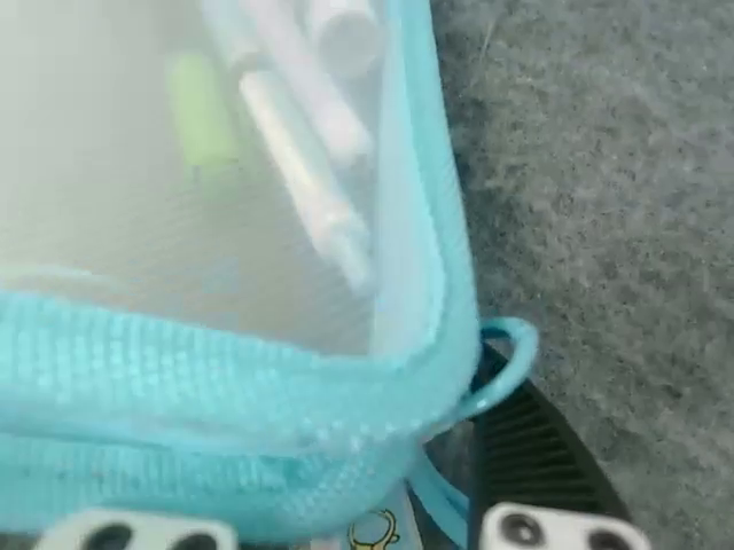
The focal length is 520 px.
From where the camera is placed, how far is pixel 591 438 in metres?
0.146

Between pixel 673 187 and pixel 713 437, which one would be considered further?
pixel 673 187

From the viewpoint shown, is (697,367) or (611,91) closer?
(697,367)

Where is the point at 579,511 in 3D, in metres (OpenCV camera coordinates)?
(0.032, 0.037, 0.082)

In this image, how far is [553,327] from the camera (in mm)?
155

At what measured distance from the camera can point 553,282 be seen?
0.159 meters

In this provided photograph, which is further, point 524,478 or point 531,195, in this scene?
point 531,195

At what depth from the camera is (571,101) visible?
17.7 centimetres

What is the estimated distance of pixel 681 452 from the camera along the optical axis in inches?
5.72

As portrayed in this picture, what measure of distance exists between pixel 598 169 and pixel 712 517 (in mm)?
107

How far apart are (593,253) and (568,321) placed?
2.4 cm

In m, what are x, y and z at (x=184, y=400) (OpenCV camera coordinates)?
(-0.027, 0.018, 0.073)

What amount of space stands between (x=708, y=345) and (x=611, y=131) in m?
0.074

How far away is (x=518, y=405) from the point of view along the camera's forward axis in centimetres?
10.8

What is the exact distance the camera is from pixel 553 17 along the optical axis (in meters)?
0.186

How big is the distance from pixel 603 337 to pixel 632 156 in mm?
62

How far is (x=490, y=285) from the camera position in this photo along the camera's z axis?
0.521ft

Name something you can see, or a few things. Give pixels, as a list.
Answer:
- pouch (103, 218)
